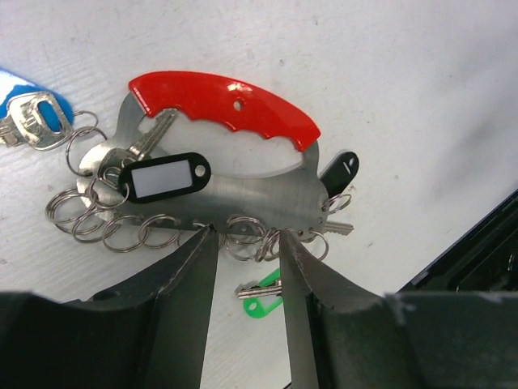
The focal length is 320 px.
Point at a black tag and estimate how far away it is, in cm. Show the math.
Position in the image: (342, 170)
Endpoints: (327, 189), (356, 155)
Size in pixels = √((356 − 327)² + (189 − 155)²) = 45 px
Physical size ≈ 3.3 cm
Depth = focal length × physical size / size in pixels = 320 × 3.3 / 45 = 23.5 cm
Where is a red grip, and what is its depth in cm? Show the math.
Position in the image: (236, 104)
Endpoints: (129, 83), (316, 126)
Size in pixels = √((316 − 129)² + (126 − 83)²) = 192 px
Physical size ≈ 11.4 cm
Depth = focal length × physical size / size in pixels = 320 × 11.4 / 192 = 19.0 cm
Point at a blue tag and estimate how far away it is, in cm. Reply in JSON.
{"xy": [13, 85], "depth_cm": 14.1}
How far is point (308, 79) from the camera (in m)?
0.21
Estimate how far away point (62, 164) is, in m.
0.15
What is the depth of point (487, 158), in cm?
30.4
